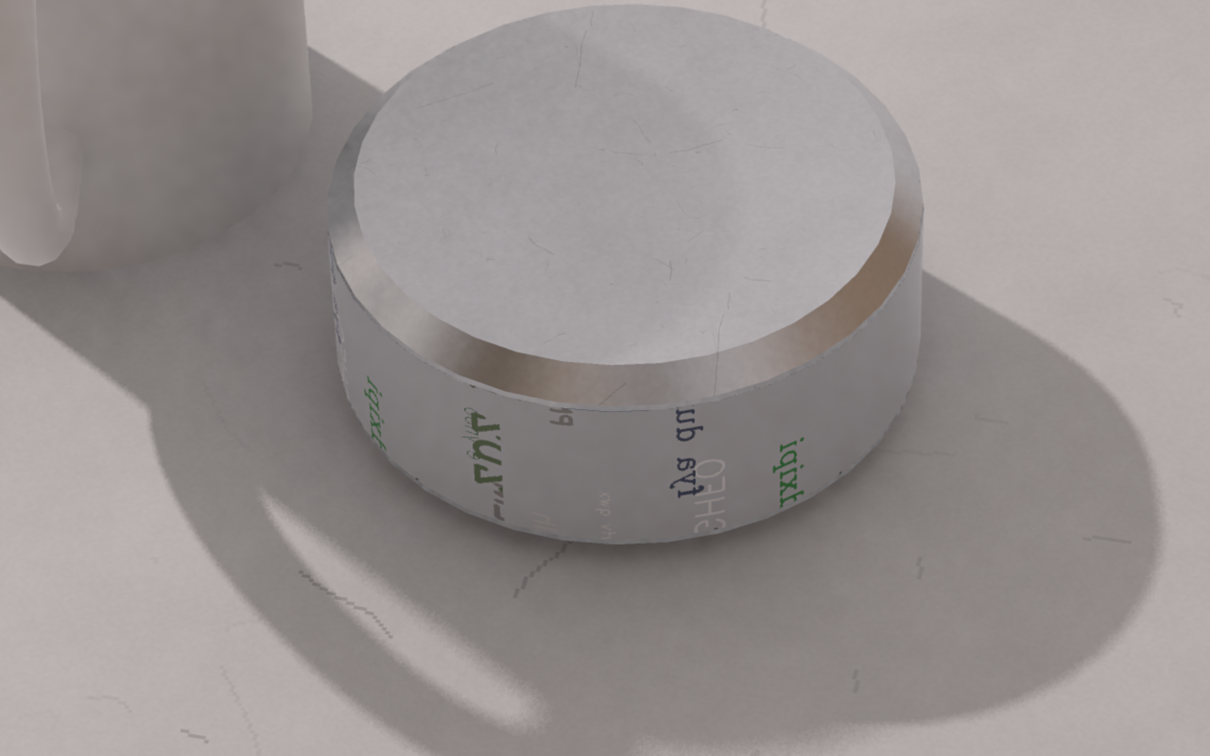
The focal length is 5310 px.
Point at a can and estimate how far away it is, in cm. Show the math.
Pixel: (627, 273)
Opposite edges: (331, 274), (922, 274)
Apparent size = 922 - 331 = 591 px
True size: about 8.3 cm
Distance = focal length * true size / apparent size = 5310 * 8.3 / 591 = 74.6 cm
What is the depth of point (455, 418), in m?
0.739
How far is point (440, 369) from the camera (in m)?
0.734
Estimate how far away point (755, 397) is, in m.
0.731
